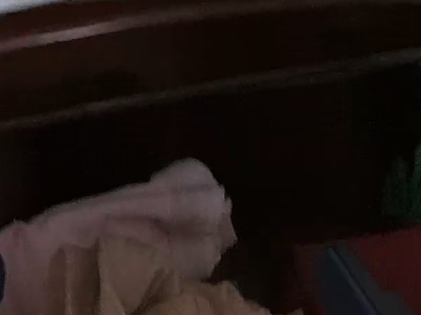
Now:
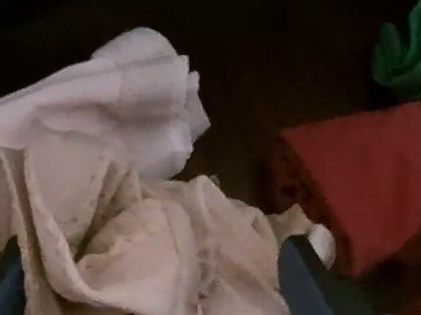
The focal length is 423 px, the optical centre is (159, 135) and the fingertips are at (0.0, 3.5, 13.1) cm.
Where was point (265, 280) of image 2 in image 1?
out of view
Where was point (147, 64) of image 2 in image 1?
[193, 190]
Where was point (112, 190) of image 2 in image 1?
[158, 284]
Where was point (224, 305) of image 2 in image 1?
out of view
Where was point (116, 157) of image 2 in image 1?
[163, 260]
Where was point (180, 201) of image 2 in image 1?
[208, 297]
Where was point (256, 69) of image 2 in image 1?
[280, 199]
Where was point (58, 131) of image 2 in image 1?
[122, 235]
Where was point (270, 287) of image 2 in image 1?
out of view
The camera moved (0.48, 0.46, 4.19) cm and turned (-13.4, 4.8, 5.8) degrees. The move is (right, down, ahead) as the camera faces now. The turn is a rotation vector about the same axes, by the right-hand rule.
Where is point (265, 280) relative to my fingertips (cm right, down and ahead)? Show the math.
Match in image 1: out of view, so can't triangulate
Depth by eye: about 11.8 cm
Right of the camera: about 3.2 cm
Down from the camera: about 4.3 cm
From the fingertips = (right, down, depth) - fingertips = (3.2, 4.3, 11.8) - (0.0, 3.5, 13.1) = (3.2, 0.8, -1.3) cm
Between the fingers? maybe
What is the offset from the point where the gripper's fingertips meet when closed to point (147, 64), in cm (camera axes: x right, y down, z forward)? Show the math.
Match in image 1: (193, 190)
Lens distortion: too large to triangulate
Depth by eye: about 14.1 cm
Right of the camera = (x - centre x) * depth / focal length = (147 - 159) * 14.1 / 423 = -0.4 cm
Down from the camera = (y - centre y) * depth / focal length = (64 - 135) * 14.1 / 423 = -2.4 cm
From the fingertips = (right, down, depth) - fingertips = (-0.4, -2.4, 14.1) - (0.0, 3.5, 13.1) = (-0.4, -5.9, 1.0) cm
Between the fingers? no
